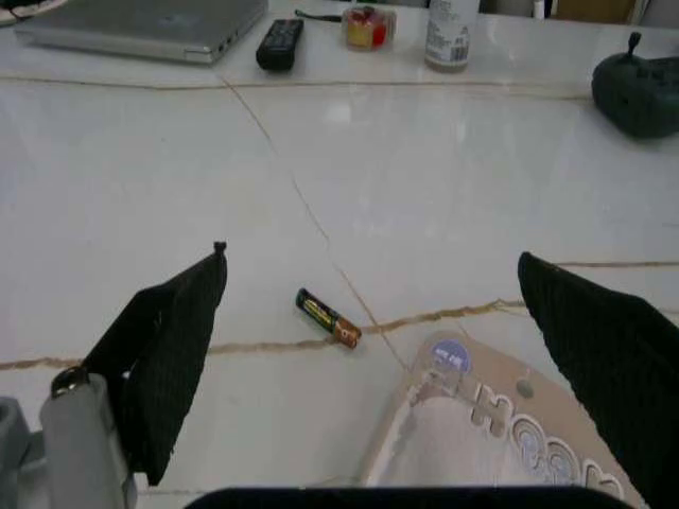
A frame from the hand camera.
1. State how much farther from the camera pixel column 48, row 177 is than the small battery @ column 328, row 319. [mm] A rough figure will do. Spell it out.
ninety-nine millimetres
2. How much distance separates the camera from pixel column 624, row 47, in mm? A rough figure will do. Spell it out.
four hundred fifty-five millimetres
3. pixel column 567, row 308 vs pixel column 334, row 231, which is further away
pixel column 334, row 231
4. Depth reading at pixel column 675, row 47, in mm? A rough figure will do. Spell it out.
four hundred fifty-one millimetres
